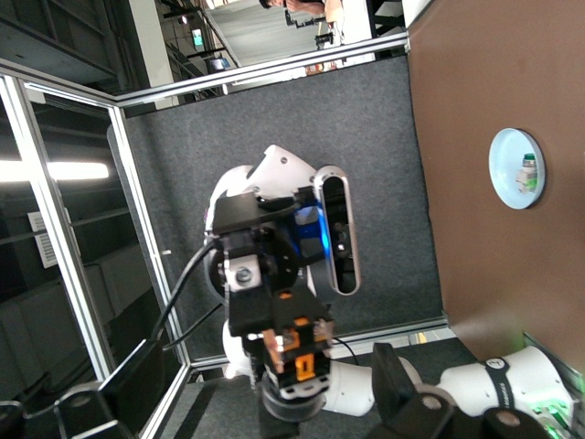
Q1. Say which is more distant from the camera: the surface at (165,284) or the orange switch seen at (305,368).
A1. The surface at (165,284) is the more distant one.

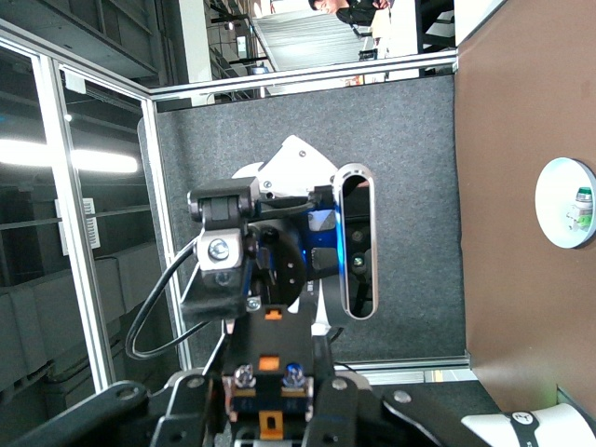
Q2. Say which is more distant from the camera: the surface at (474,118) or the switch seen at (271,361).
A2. The surface at (474,118) is the more distant one.

